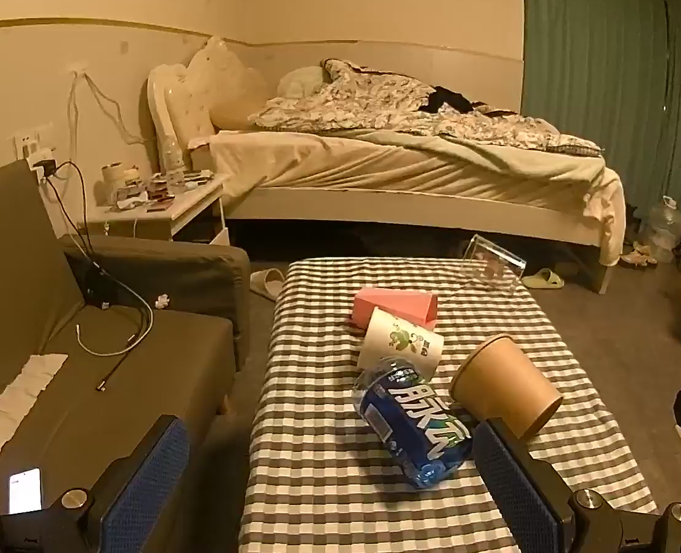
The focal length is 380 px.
Question: Estimate the distance between the camera and the white printed cup at (399, 342). (Unit: centimeters)
Answer: 37.8 cm

Question: Can you tell if the brown paper cup at (507, 387) is more than 70 cm away from the camera? Write 1 for yes and 0 for no.
Answer: 0

Question: Does the camera see the nightstand at (190, 202) from a shorter distance than the blue-labelled bottle at (414, 422)? Write 1 for yes and 0 for no.
Answer: 0

Question: Estimate how far from the lens the pink cup at (397, 305) is. (Unit: centimeters)
Answer: 44.3 cm

Question: Which has more distance from the camera: point (193, 226) or point (101, 348)?
Answer: point (193, 226)

Question: Estimate the distance between the camera and the bed at (407, 159). (Unit: centimeters)
Answer: 144.2 cm

Question: Pick the farther one: point (300, 137) or point (266, 247).
Answer: point (266, 247)

Question: please estimate depth for point (219, 400)
(Unit: centimeters)
Answer: 80.1 cm

